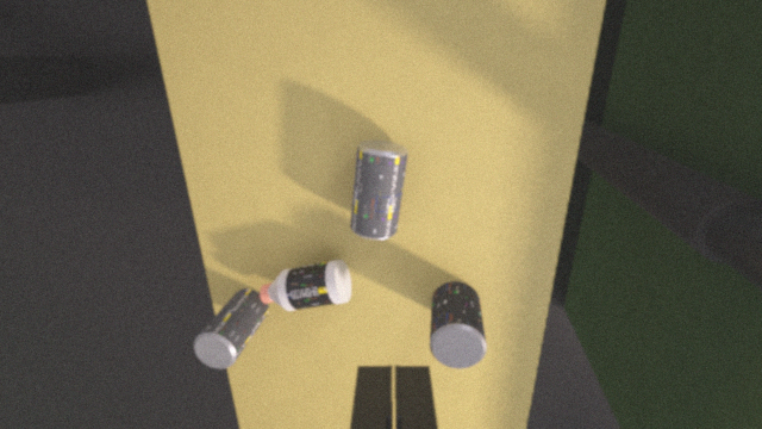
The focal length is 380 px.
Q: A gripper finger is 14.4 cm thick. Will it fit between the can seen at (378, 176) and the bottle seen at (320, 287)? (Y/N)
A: N
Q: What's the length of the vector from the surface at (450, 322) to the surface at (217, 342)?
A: 33.1 cm
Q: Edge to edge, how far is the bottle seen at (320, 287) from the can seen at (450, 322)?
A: 12.6 cm
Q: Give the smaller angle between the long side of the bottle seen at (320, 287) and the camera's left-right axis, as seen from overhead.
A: 16°
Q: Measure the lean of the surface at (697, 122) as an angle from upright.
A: 0°
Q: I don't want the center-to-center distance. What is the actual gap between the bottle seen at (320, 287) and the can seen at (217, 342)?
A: 2.6 cm
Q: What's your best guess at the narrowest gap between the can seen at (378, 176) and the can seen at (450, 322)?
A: 12.0 cm
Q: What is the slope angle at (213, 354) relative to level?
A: 0°
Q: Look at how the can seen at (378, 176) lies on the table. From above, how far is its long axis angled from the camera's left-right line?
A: 83°
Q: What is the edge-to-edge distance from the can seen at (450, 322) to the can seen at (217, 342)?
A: 27.9 cm
